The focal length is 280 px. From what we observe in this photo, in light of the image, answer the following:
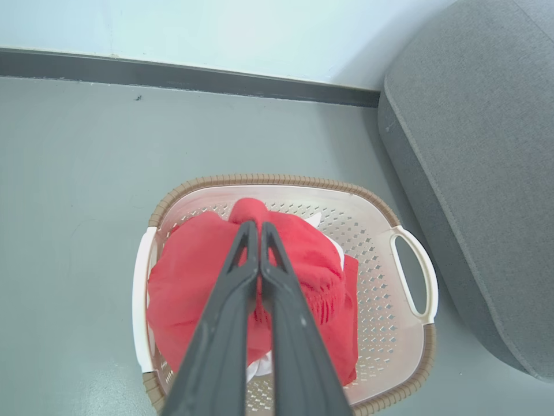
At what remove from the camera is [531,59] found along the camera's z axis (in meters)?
0.364

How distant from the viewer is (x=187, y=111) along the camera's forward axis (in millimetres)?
508

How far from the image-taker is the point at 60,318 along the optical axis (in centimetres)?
30.9

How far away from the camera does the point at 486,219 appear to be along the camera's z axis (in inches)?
16.04

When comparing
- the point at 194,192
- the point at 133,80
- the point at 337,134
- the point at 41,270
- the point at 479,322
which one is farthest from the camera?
the point at 337,134

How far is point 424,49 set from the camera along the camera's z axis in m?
0.484

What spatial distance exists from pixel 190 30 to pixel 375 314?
0.504 metres

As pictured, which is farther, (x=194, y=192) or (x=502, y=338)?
(x=502, y=338)

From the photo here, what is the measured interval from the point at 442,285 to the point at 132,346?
1.756 feet

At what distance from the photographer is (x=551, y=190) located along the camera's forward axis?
0.342 metres

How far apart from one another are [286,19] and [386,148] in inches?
12.09

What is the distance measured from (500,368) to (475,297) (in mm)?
239

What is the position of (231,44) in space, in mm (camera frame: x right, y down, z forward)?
(-77, -278, 478)

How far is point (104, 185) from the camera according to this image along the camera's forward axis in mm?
398

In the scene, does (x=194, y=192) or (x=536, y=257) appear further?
(x=536, y=257)

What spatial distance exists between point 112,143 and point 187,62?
0.193 meters

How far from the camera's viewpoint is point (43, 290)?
1.031ft

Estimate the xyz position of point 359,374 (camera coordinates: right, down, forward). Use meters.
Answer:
(0.095, 0.189, 0.312)

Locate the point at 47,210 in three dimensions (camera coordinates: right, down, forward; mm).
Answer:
(-315, 3, 355)

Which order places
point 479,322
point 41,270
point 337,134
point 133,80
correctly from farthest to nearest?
point 337,134
point 133,80
point 479,322
point 41,270

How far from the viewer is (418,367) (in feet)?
0.949

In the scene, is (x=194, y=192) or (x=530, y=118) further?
(x=530, y=118)

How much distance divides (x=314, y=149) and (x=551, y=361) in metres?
0.477
